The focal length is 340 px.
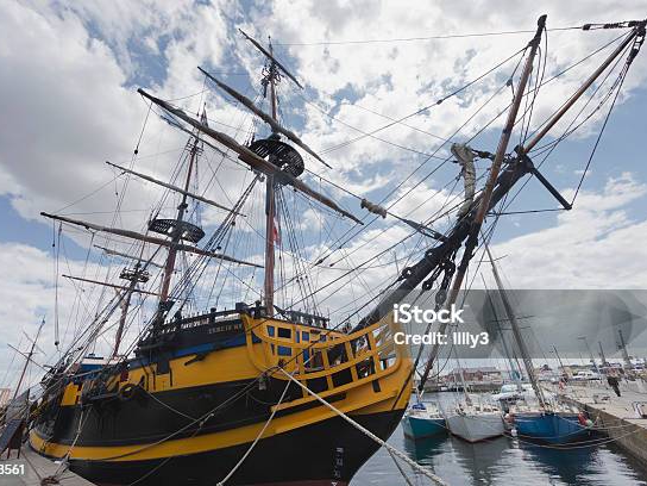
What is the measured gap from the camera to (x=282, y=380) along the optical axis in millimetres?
9168

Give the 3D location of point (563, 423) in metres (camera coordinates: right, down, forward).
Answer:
(13.84, 10.42, 20.21)

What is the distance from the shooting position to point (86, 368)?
18016mm

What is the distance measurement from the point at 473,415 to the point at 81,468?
22.9m

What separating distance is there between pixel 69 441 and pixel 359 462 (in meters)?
13.4

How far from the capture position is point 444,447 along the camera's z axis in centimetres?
2336

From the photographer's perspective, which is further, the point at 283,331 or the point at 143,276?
the point at 143,276

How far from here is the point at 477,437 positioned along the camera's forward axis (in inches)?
930

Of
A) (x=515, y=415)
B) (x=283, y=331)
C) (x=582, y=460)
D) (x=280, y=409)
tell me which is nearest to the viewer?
(x=280, y=409)

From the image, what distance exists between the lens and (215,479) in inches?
370

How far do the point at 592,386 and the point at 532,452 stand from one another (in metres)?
35.2

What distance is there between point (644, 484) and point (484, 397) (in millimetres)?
52641

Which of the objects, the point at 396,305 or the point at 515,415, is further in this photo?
the point at 515,415

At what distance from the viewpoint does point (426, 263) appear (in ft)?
30.8

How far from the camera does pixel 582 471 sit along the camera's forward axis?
15.8 metres

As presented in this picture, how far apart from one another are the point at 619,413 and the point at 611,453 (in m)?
2.04

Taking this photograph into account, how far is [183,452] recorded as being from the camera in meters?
9.70

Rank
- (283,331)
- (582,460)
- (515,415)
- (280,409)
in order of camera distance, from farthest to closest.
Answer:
(515,415), (582,460), (283,331), (280,409)

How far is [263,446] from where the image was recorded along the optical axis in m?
9.06

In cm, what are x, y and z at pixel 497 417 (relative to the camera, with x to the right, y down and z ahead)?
(1232, 1235, 2463)

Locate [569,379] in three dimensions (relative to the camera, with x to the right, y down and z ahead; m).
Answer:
(43.11, 23.94, 61.46)

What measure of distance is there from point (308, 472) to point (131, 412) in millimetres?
6292

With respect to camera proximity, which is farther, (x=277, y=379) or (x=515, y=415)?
(x=515, y=415)
